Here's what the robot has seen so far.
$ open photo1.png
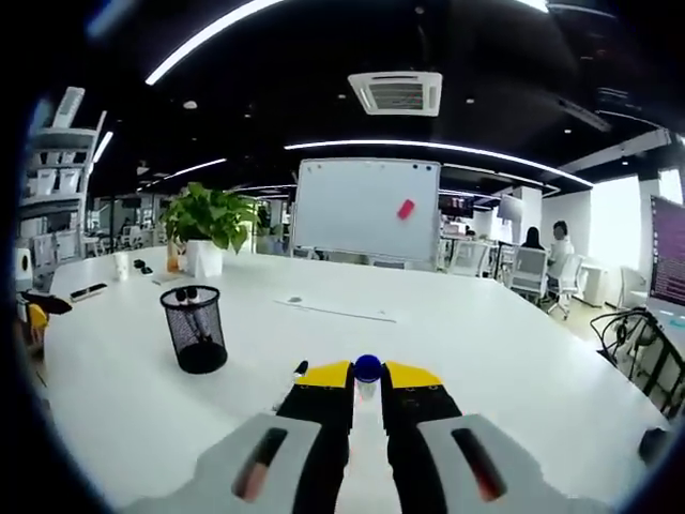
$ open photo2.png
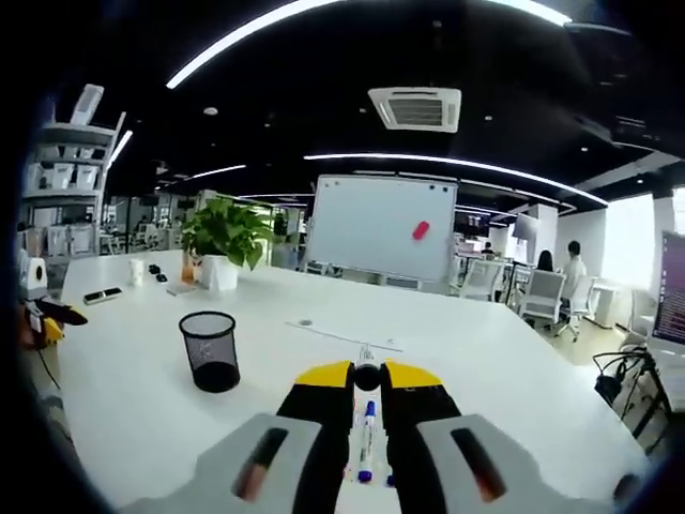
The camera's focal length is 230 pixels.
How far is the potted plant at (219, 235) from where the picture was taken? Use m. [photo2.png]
roughly 0.62 meters

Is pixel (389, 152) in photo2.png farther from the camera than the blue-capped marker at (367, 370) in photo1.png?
yep

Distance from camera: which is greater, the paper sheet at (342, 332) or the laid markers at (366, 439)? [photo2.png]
the paper sheet

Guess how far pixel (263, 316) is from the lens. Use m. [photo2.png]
roughly 0.56 meters

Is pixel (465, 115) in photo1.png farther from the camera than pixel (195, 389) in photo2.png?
yep

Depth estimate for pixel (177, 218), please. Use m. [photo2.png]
roughly 4.25 meters

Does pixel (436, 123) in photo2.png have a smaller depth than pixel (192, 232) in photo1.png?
nope

